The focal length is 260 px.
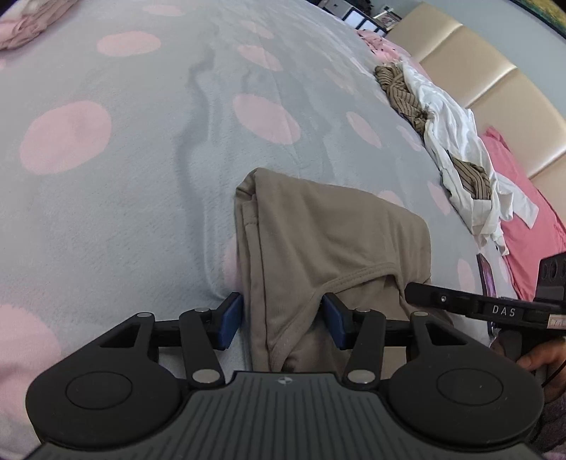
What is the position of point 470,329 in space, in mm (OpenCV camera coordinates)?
(257, 130, 283)

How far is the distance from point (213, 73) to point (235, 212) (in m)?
0.172

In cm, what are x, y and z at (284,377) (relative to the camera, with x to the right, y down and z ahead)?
(0.0, 3.6, 6.1)

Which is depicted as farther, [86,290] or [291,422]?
[86,290]

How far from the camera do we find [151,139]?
16.0cm

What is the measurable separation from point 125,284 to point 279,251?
0.084m

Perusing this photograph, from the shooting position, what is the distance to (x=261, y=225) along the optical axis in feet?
0.480

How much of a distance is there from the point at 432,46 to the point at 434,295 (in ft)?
5.334

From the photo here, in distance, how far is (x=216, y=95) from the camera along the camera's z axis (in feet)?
0.712

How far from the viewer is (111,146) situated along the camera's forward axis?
141mm

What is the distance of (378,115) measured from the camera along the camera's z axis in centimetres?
43.9

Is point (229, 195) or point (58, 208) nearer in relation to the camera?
point (58, 208)

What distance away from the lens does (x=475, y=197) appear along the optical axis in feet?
1.416

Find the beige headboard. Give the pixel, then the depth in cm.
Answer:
(477, 63), 85.0 cm

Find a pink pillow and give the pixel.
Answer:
[532,251]

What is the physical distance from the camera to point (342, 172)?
264mm

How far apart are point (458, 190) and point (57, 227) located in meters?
0.545

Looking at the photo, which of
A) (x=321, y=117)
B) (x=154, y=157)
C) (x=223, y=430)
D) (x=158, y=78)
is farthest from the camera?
(x=321, y=117)

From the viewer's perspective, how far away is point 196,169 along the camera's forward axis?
17.0 cm
